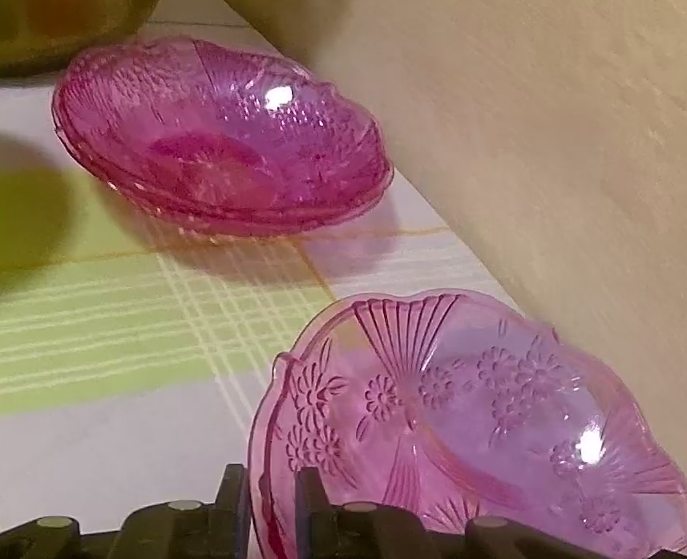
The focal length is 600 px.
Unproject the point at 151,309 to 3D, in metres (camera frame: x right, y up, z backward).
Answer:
(-0.082, -0.012, -0.249)

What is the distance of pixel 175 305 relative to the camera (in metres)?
0.256

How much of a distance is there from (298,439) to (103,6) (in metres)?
0.321

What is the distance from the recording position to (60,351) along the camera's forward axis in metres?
0.216

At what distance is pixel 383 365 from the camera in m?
0.214

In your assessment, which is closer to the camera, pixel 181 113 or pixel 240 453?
pixel 240 453

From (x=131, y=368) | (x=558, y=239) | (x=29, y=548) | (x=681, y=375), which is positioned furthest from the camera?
(x=558, y=239)

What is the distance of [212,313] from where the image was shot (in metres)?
0.260

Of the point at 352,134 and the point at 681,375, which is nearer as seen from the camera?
the point at 681,375

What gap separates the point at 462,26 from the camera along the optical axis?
1.192ft

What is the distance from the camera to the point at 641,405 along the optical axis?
29.5 cm

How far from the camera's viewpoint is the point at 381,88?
0.430m

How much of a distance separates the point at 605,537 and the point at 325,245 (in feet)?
0.665

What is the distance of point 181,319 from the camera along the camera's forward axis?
251 mm

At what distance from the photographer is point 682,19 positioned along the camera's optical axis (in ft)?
0.810

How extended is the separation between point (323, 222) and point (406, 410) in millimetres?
102

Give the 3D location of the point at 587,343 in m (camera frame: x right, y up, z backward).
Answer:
(0.140, -0.034, -0.323)

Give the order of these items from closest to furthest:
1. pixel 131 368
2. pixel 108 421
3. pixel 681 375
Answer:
pixel 108 421
pixel 131 368
pixel 681 375

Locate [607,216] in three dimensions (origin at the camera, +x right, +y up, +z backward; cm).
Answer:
(14.5, 3.6, -30.5)

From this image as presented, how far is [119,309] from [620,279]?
254mm

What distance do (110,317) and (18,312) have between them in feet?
0.130

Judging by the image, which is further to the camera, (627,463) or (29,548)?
(627,463)

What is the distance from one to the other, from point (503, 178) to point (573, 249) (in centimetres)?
6.4
